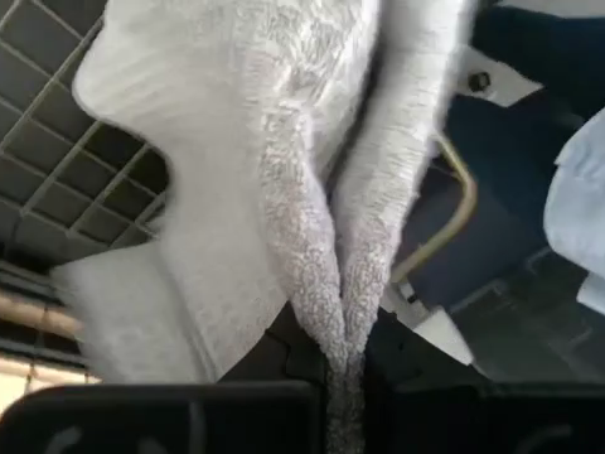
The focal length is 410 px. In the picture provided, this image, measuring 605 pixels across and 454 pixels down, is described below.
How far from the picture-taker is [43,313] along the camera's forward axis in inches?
10.58

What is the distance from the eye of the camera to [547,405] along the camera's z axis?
0.036 m

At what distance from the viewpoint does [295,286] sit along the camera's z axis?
8.1cm

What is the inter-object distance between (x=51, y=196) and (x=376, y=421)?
0.793 ft

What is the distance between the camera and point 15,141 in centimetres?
21.4

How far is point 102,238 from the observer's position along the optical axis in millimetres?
266

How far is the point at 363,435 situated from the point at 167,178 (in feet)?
0.723

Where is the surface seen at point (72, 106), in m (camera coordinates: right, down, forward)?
(-0.123, -0.064, 0.213)

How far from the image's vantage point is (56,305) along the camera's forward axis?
270 millimetres

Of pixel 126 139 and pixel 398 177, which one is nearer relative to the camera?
pixel 398 177

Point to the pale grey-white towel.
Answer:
(262, 189)

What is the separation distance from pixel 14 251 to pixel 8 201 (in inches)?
1.41

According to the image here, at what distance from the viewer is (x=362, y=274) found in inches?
3.22

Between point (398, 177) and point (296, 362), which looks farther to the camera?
point (398, 177)

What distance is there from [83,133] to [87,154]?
0.013 m

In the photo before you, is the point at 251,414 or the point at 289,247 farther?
the point at 289,247

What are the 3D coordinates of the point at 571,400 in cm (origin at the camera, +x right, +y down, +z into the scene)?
(2.3, 1.5, 3.6)

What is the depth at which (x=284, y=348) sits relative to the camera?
0.068m
